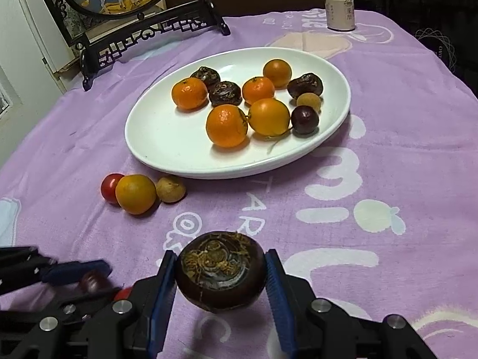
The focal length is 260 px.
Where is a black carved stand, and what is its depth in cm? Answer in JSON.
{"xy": [197, 14], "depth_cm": 55.5}
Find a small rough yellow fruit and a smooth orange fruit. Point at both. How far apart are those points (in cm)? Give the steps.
Small rough yellow fruit: at (171, 191), depth ≈ 22.0 cm
Smooth orange fruit: at (227, 122), depth ≈ 22.5 cm
Difference in the image plane ≈ 7.8 cm
Depth difference = 22.5 - 22.0 = 0.5 cm
Straight-line distance = √(difference in the image plane² + depth difference²) = √(7.8² + 0.5²) = 7.8 cm
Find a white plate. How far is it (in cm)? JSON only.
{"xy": [168, 140], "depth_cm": 28.6}
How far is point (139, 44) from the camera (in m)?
0.579
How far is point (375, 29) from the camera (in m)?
0.409
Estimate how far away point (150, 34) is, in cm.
56.6
